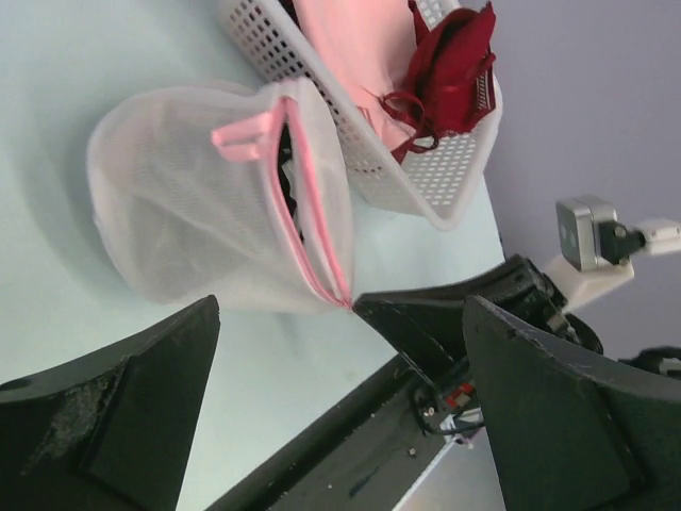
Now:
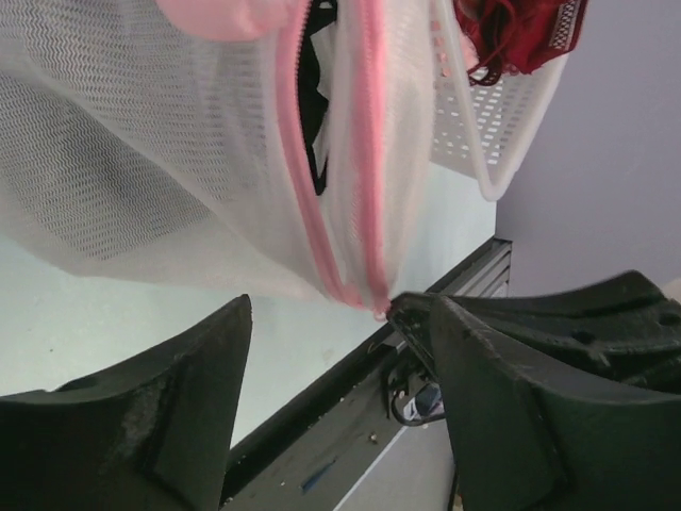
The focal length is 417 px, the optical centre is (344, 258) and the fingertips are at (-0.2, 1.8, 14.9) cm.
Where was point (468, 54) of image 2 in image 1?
[399, 136]
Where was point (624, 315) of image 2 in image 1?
[498, 282]
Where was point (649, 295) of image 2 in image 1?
[515, 266]
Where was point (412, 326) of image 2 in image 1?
[367, 312]
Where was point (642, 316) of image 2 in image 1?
[506, 279]
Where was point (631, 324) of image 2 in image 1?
[500, 285]
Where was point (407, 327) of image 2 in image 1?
[364, 313]
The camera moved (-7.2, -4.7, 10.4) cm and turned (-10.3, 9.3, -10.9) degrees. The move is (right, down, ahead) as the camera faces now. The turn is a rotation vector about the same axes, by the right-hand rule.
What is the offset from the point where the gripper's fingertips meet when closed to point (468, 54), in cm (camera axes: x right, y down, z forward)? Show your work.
Match in image 1: (399, 136)
Lens distortion: small
With the camera's turn undone = (399, 136) rotated by (10.3, -9.3, 10.9) degrees = (363, 59)
Parallax in x = 363 - 468 = -105 px
Pixels from centre = 363 - 344 = 19 px
Depth = (focal length * move right - pixels from centre * move ahead) / parallax = (417 * (-7.2) - 19 * 10.4) / (-105) = (-3002.4 - 197.6) / (-105) = -3200 / (-105) = 30.5 cm
Right of the camera ≈ 9.2 cm
Down from the camera ≈ -15.1 cm
Offset = (right, down, depth) - fingertips = (9.2, -15.1, 30.5) - (-0.2, 1.8, 14.9) = (9.4, -16.9, 15.6) cm
If I closed now, would that point be between the fingertips? no
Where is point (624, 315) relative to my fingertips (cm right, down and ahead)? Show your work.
Match in image 1: (498, 282)
Lens distortion: small
With the camera's turn undone = (498, 282) rotated by (10.3, -9.3, 10.9) degrees = (425, 229)
Parallax in x = 425 - 624 = -199 px
Pixels from centre = 425 - 344 = 81 px
Depth = (focal length * move right - pixels from centre * move ahead) / parallax = (417 * (-7.2) - 81 * 10.4) / (-199) = (-3002.4 - 842.4) / (-199) = -3844.8 / (-199) = 19.3 cm
Right of the camera ≈ 13.1 cm
Down from the camera ≈ 2.7 cm
Offset = (right, down, depth) - fingertips = (13.1, 2.7, 19.3) - (-0.2, 1.8, 14.9) = (13.3, 0.9, 4.4) cm
If I closed now, would that point be between the fingertips? no
